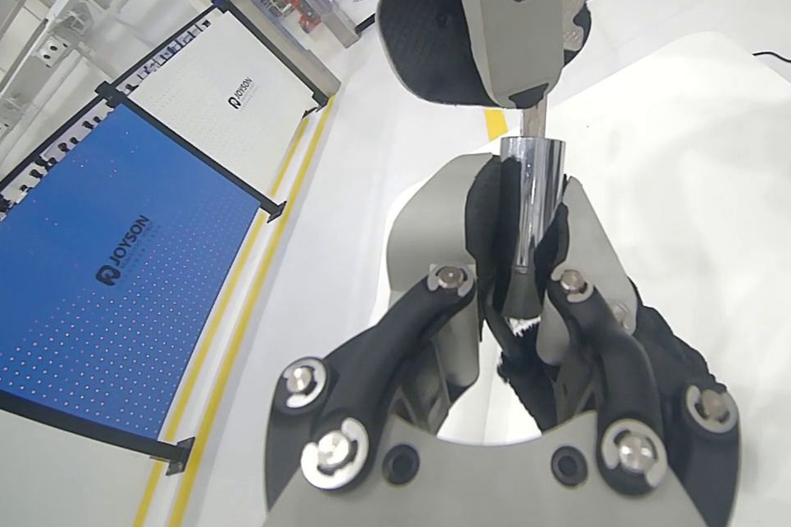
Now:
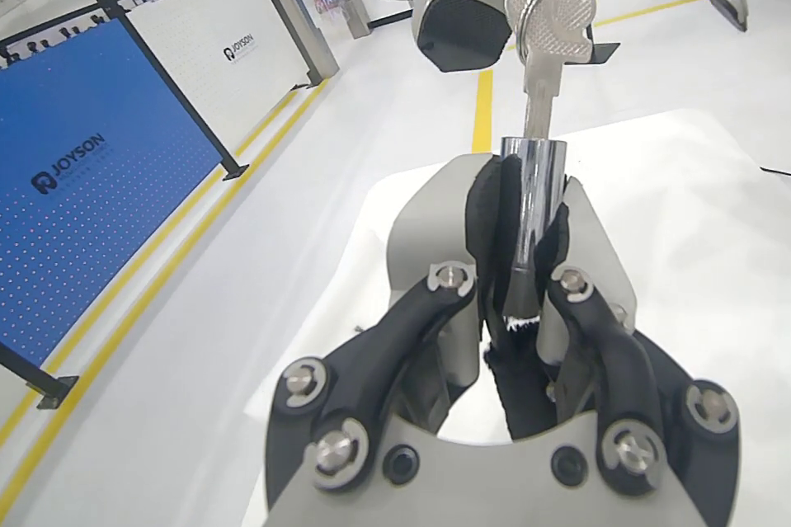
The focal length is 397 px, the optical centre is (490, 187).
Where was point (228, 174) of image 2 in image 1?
[270, 215]
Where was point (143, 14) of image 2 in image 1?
[150, 86]
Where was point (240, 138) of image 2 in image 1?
[270, 178]
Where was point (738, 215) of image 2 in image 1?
[775, 146]
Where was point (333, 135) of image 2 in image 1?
[353, 150]
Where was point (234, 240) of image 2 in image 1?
[293, 276]
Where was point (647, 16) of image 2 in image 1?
out of view
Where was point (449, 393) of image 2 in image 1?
on the gripper
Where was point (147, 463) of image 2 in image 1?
hidden
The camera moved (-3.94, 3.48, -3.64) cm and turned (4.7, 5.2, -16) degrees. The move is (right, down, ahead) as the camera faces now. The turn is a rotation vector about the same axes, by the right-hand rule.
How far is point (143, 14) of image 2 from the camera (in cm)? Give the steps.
In image 1: (150, 86)
Lens distortion: too large to triangulate
Depth: about 212.1 cm
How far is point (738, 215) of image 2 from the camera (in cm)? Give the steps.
In image 1: (775, 146)
Lens distortion: too large to triangulate
Depth: about 45.5 cm
